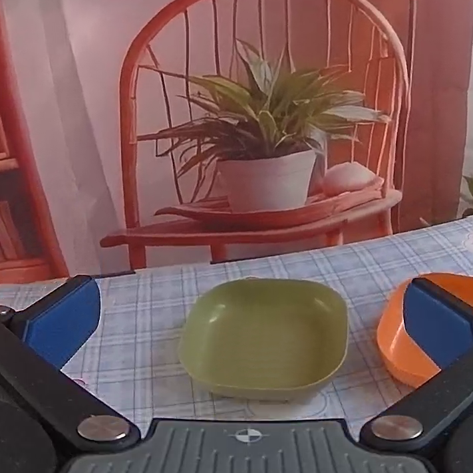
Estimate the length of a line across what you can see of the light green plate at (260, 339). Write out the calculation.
Actual size ≈ 14.9 cm
Edge pixels: (181, 335), (347, 343)
Size in the image = √((347 − 181)² + (343 − 335)²) = 166 px
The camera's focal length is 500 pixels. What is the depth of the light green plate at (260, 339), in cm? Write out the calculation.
Depth = focal length × actual size ÷ size in the image = 500 × 14.9 ÷ 166 = 44.9 cm
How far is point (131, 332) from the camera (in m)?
0.480
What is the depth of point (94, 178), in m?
0.679
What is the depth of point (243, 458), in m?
0.054
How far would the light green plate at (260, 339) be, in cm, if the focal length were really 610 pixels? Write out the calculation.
Depth = focal length × actual size ÷ size in the image = 610 × 14.9 ÷ 166 = 54.8 cm
